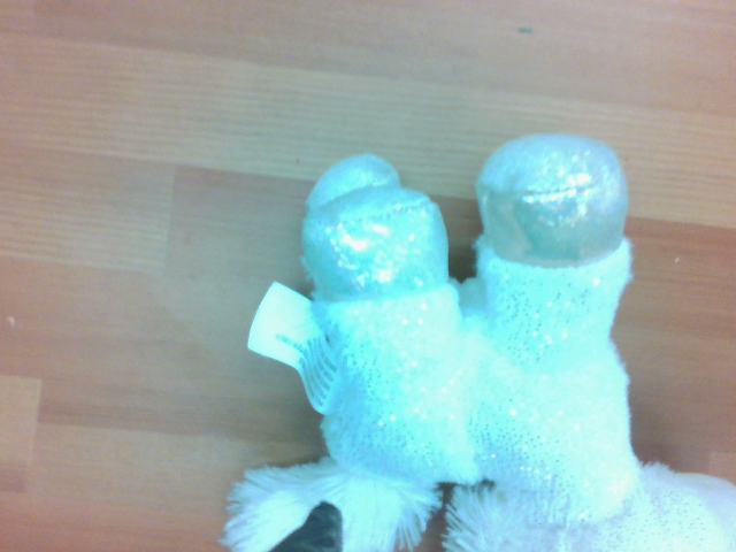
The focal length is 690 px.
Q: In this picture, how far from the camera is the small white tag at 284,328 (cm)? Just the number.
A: 22.2
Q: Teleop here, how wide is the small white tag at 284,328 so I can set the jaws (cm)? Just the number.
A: 2.0
